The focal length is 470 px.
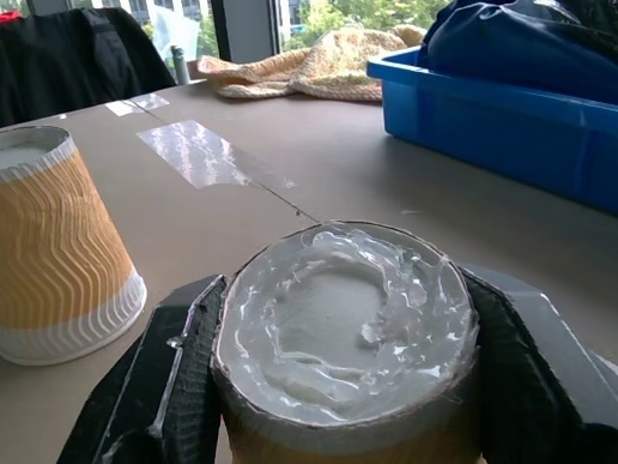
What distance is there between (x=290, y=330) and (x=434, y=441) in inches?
1.17

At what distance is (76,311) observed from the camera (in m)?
0.188

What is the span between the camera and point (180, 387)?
0.067m

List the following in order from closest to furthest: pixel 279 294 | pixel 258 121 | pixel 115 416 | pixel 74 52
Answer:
pixel 115 416
pixel 279 294
pixel 258 121
pixel 74 52

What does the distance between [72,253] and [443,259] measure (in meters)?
0.153

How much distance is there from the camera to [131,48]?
100.2 cm

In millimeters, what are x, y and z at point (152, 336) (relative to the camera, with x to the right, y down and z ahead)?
(-25, 17, 75)

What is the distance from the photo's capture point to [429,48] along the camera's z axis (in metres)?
0.327

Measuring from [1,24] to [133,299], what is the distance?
3.221 ft

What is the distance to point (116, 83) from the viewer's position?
998mm

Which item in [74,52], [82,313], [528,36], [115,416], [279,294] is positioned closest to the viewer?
[115,416]

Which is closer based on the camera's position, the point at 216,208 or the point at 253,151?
the point at 216,208

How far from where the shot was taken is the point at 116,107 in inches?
21.59

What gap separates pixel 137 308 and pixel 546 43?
0.256 meters

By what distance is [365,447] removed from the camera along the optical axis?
0.225ft

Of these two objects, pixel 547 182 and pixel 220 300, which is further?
pixel 547 182

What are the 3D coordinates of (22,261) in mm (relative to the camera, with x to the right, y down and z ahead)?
(-111, 12, 176)

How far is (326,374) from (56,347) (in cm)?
15.6

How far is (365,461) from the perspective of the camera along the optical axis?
69mm

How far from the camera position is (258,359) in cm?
8.0

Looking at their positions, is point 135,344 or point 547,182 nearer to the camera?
point 135,344

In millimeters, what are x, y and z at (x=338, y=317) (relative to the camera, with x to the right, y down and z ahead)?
(5, 16, 86)

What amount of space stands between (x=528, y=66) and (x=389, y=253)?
0.738 feet
